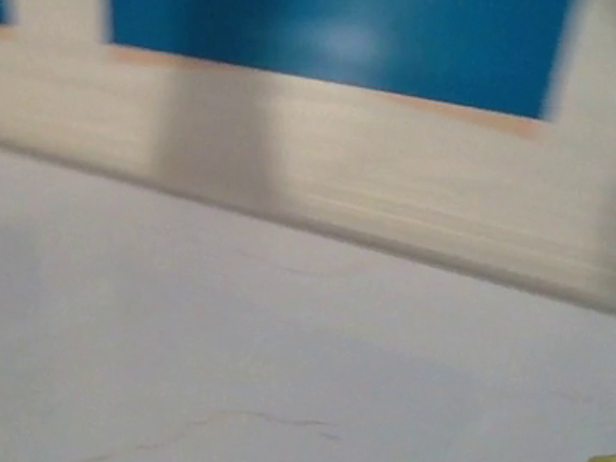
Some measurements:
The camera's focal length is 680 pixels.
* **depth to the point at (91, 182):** 66.3 cm
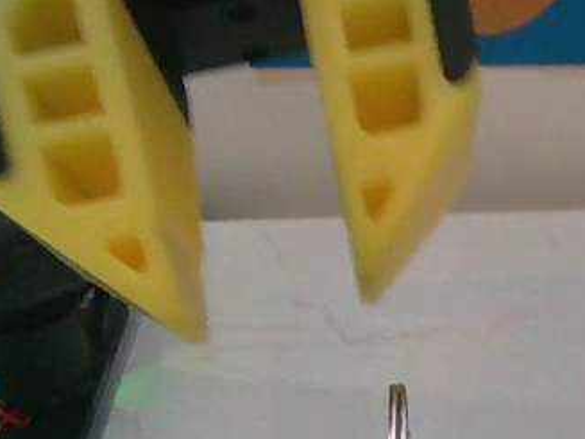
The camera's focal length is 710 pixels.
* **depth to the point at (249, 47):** 16.8 cm
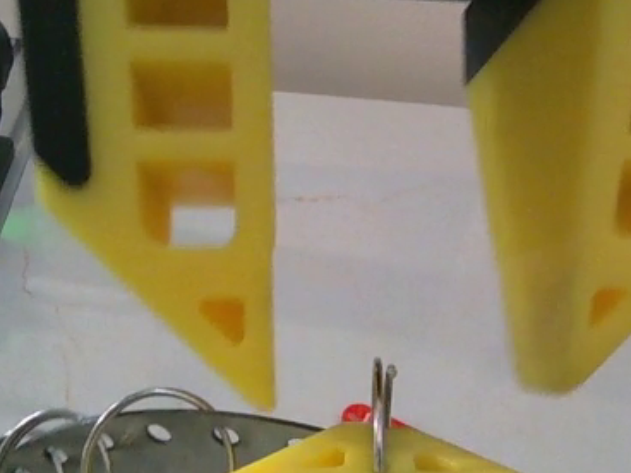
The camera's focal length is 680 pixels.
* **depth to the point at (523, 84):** 10.2 cm
